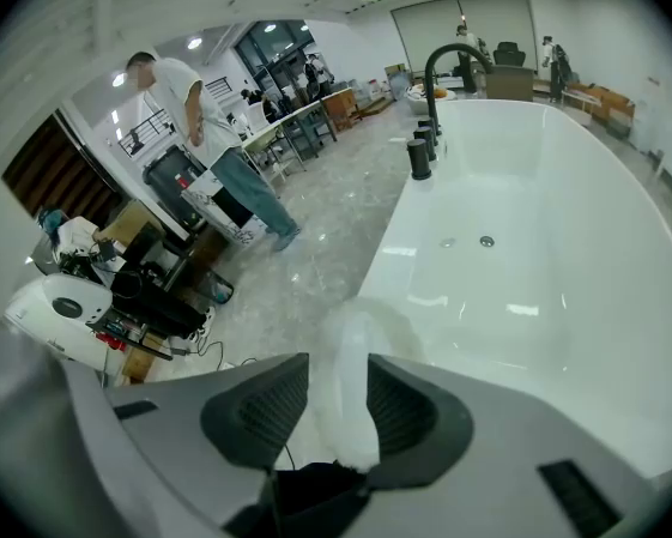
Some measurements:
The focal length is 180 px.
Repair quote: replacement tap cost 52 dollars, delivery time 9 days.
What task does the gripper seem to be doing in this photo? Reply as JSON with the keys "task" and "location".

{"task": "handling a whitish, translucent item, perhaps to clean", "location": "at the edge of a white bathtub"}

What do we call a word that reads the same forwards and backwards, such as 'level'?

A palindrome

how far away is the person @ column 209, row 139 from the camera in this shot
Report lengths in meters. Digits only.

0.81

From this vantage point, how far off is the surface at column 338, row 204, in meters? Digits only.

1.52

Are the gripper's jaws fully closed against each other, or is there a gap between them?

The gripper is partly open, with a gap between its two dark jaws.

If I'm looking through this camera, how far away is the floor @ column 308, row 274, in meters? Digits only.

1.17

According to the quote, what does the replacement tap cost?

52 dollars

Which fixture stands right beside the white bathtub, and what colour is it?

A black faucet with a curved spout stands next to the bathtub.

